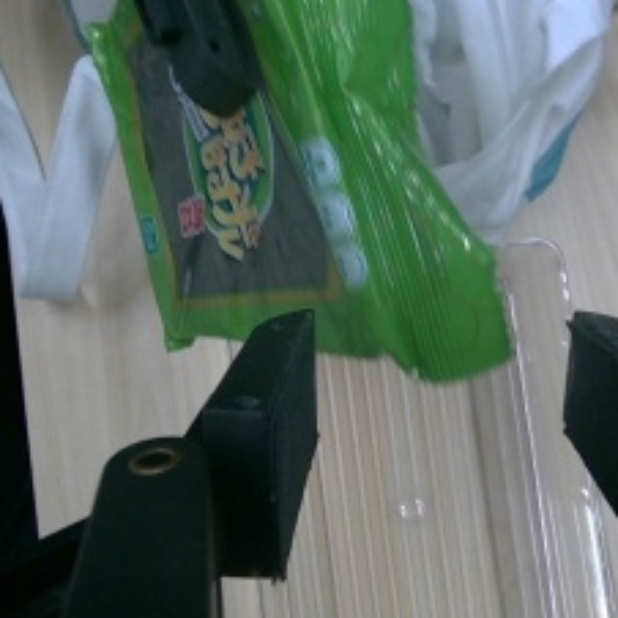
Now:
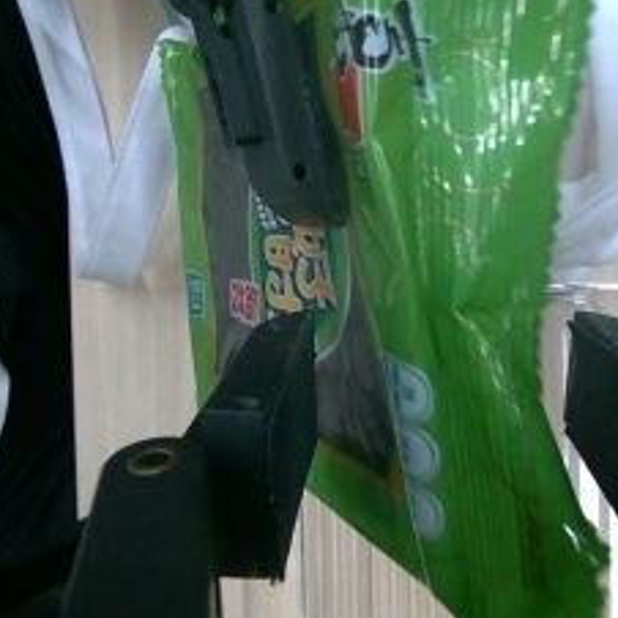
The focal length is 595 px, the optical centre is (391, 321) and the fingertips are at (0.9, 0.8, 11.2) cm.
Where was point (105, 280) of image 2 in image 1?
[47, 298]
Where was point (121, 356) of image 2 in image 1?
[70, 373]
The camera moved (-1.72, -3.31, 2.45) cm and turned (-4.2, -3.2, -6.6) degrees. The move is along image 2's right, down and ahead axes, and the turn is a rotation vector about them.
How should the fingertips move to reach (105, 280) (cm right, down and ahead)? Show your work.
Match in image 1: (47, 298)
Lens distortion: small
Corrected for the turn = (47, 298) rotated by (4.2, 3.2, 6.6) degrees = (95, 219)
Shift in y = 219 - 280 = -61 px
Pixels from centre = 219 - 321 = -102 px
Depth = (focal length * move down - pixels from centre * move ahead) / shift = (595 * (-3.31) - (-102) * 2.45) / (-61) = (-1969.45 - (-249.9)) / (-61) = -1719.55 / (-61) = 28.2 cm
Right of the camera = (x - centre x) * depth / focal length = (105 - 391) * 28.2 / 595 = -13.6 cm
Down from the camera = (y - centre y) * depth / focal length = (280 - 321) * 28.2 / 595 = -1.9 cm
Offset = (right, down, depth) - fingertips = (-13.6, -1.9, 28.2) - (0.9, 0.8, 11.2) = (-14.5, -2.7, 17.0) cm
Between the fingers? no
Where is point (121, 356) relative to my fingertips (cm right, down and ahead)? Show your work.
Match in image 1: (70, 373)
Lens distortion: small
Corrected for the turn = (70, 373) rotated by (4.2, 3.2, 6.6) degrees = (111, 294)
Shift in y = 294 - 356 = -62 px
Pixels from centre = 294 - 321 = -27 px
Depth = (focal length * move down - pixels from centre * move ahead) / shift = (595 * (-3.31) - (-27) * 2.45) / (-62) = (-1969.45 - (-66.15)) / (-62) = -1903.3 / (-62) = 30.7 cm
Right of the camera = (x - centre x) * depth / focal length = (121 - 391) * 30.7 / 595 = -13.9 cm
Down from the camera = (y - centre y) * depth / focal length = (356 - 321) * 30.7 / 595 = 1.8 cm
Offset = (right, down, depth) - fingertips = (-13.9, 1.8, 30.7) - (0.9, 0.8, 11.2) = (-14.8, 1.0, 19.5) cm
Between the fingers? no
